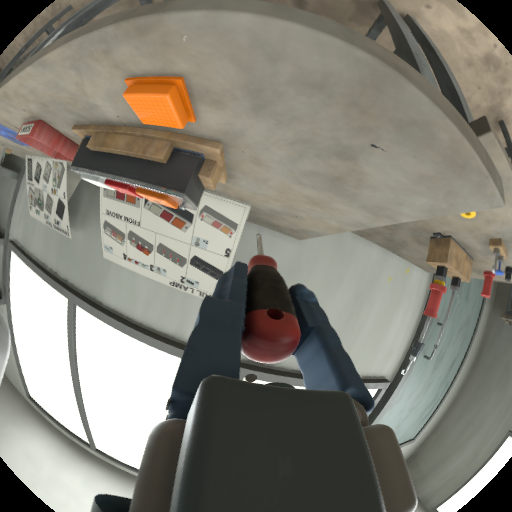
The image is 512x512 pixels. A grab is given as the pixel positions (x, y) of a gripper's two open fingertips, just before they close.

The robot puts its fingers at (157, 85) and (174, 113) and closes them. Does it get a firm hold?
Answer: No

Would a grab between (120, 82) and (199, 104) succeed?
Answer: Yes

